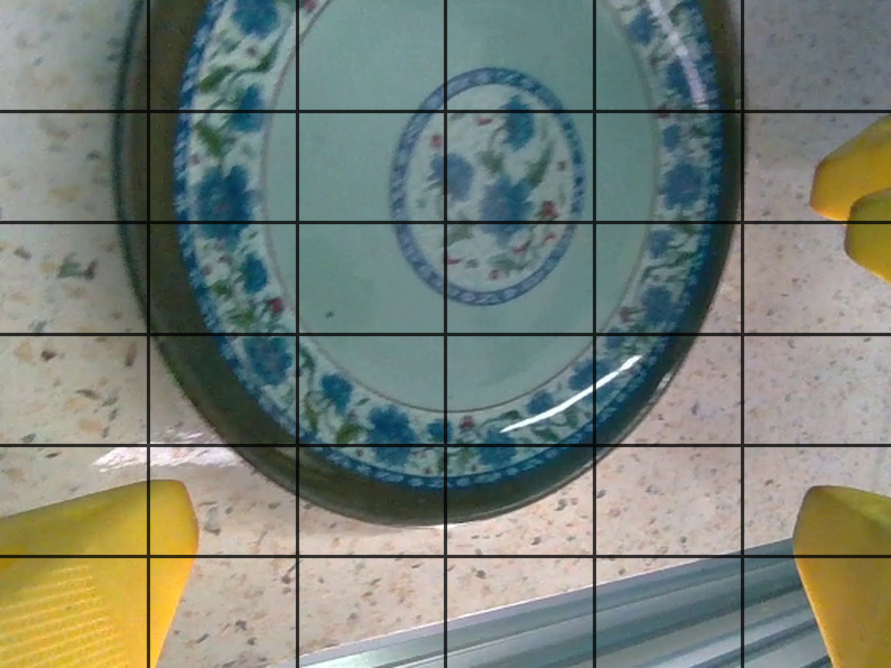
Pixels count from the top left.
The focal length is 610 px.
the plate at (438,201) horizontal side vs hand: left
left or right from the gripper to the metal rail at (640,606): right
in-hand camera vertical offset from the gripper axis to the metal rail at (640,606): 126 mm down
